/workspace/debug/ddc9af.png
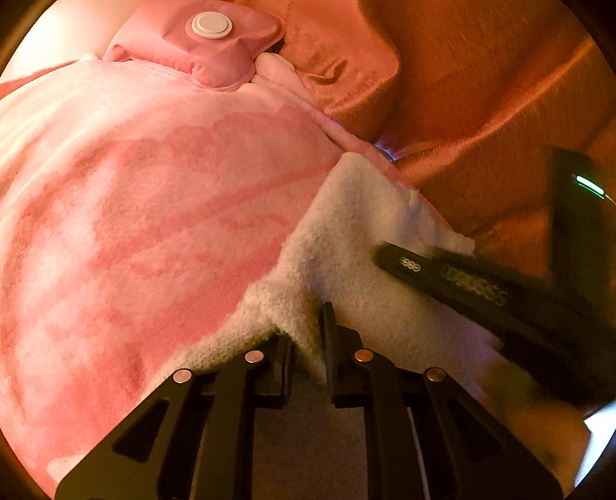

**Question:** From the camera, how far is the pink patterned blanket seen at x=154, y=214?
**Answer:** 117 millimeters.

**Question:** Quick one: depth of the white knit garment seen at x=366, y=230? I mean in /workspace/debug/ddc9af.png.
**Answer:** Approximately 168 millimeters.

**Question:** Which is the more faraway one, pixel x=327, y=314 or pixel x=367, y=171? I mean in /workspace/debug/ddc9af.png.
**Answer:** Farther: pixel x=367, y=171

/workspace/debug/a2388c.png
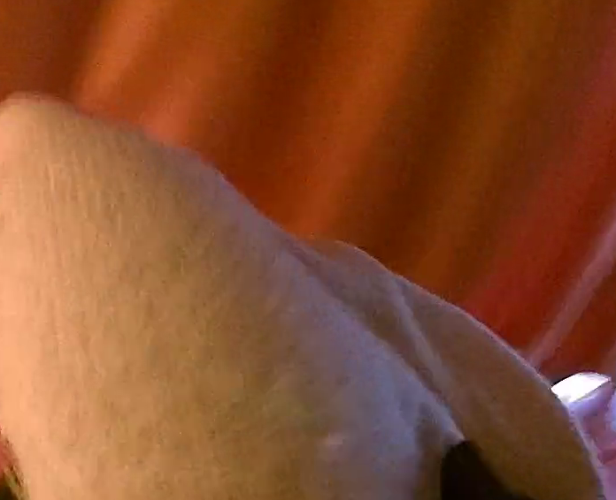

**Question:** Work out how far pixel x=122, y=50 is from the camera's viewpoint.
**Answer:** That's 389 millimeters.

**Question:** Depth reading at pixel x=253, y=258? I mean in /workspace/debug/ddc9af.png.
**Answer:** Estimated at 143 millimeters.

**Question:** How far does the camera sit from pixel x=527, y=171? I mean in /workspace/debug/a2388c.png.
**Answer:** Looks like 568 millimeters.

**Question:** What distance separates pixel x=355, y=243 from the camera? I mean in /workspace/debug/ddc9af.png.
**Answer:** Maybe 158 millimeters.

